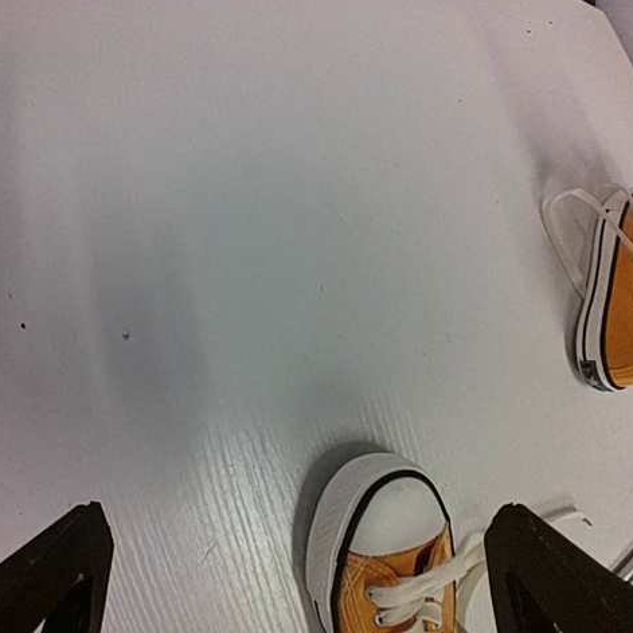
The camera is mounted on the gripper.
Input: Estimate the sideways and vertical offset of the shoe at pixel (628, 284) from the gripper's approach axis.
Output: right: 27.5cm / down: 3.8cm
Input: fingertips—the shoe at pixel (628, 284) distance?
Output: approximately 36.5cm
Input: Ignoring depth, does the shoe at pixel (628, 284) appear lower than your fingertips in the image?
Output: no
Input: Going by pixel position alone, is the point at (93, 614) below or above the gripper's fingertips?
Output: below
